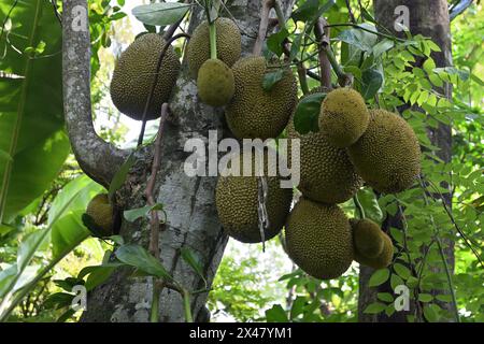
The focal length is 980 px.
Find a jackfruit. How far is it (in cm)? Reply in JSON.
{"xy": [323, 168], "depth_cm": 345.1}
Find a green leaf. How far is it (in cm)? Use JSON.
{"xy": [141, 260], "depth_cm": 302.0}
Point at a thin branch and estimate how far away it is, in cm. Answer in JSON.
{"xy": [154, 213], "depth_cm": 329.7}
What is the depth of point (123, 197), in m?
3.668
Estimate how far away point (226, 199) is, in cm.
346.6
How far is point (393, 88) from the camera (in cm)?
463.8
